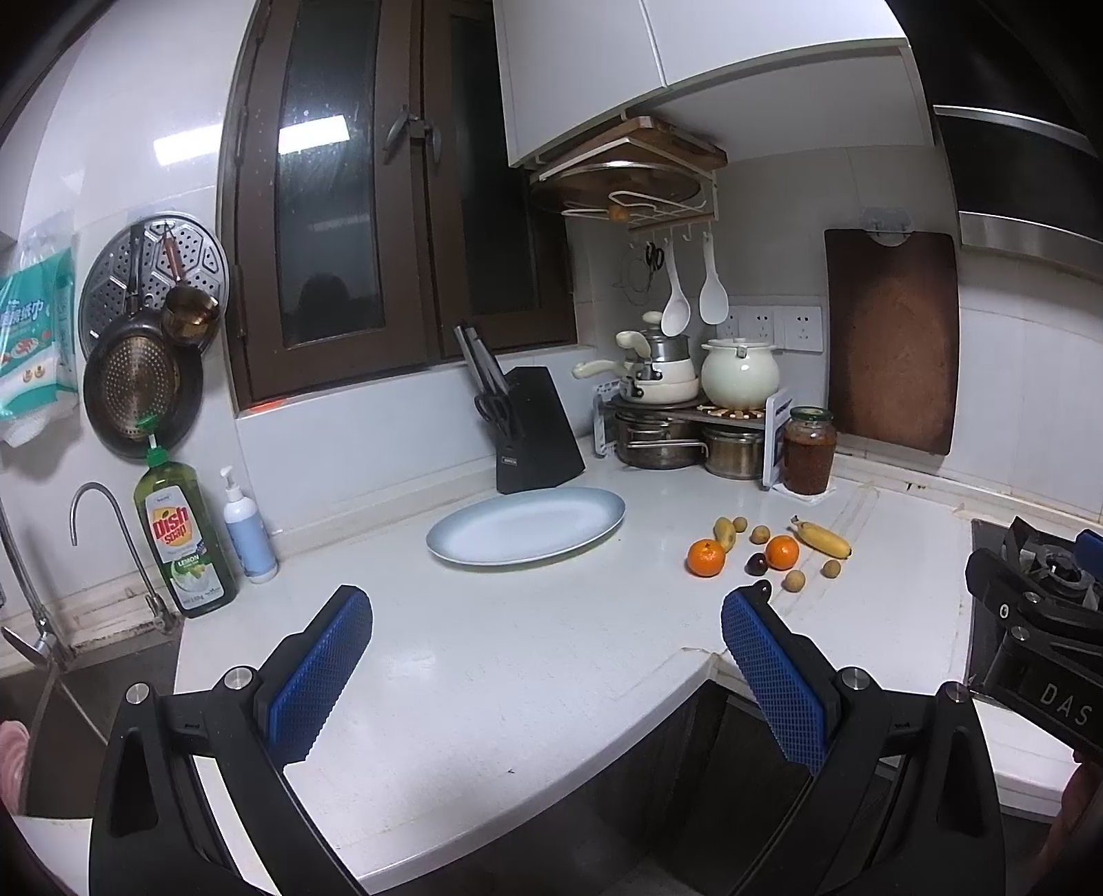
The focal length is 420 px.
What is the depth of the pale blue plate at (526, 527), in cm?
63.7
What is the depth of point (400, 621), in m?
0.46
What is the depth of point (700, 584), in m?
0.47
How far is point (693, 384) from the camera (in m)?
0.82
